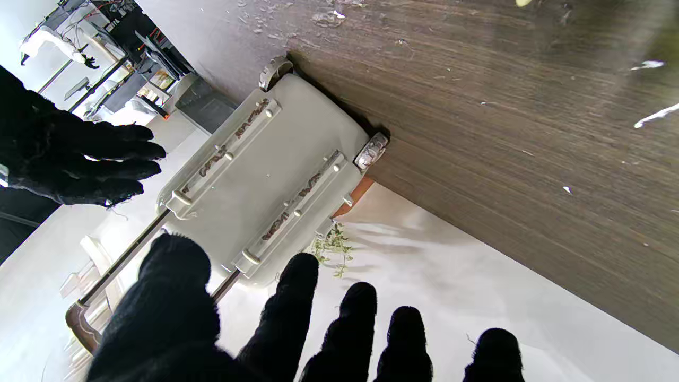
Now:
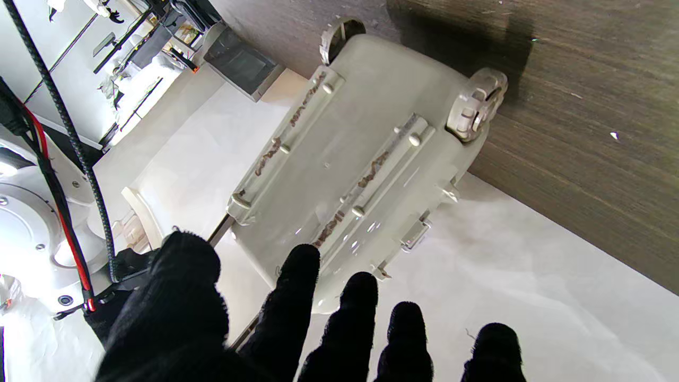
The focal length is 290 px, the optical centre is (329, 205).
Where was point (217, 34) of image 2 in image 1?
[189, 84]
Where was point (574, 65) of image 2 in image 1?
[519, 128]
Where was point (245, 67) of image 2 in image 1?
[216, 114]
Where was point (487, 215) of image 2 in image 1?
[457, 261]
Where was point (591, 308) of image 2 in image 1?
[566, 357]
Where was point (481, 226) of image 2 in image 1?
[452, 273]
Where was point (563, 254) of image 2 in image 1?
[534, 301]
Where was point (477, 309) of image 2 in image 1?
[454, 364]
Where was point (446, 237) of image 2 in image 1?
[418, 286]
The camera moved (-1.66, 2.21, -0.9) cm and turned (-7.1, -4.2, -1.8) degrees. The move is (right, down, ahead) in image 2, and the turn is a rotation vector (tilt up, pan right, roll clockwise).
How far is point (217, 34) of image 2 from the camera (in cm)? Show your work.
Match in image 1: (189, 84)
Lens distortion: small
Corrected for the turn = (189, 84) rotated by (7.1, 4.2, 1.8) degrees = (211, 40)
Parallax in x = 211 − 217 = -6 px, too small to triangulate
Estimated depth ≈ 97.7 cm
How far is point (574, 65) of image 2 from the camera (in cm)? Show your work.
Match in image 1: (519, 128)
Lens distortion: small
Corrected for the turn = (519, 128) rotated by (7.1, 4.2, 1.8) degrees = (563, 90)
Parallax in y = 90 − 65 = 25 px
Pixels from centre = 90 − 205 = -115 px
Depth = (focal length × move down − pixels from centre × move ahead) ÷ parallax = (290 × 2.21 − (-115) × (-0.9)) ÷ 25 = (640.9 − 103.5) ÷ 25 = 537.4 ÷ 25 = 21.5 cm
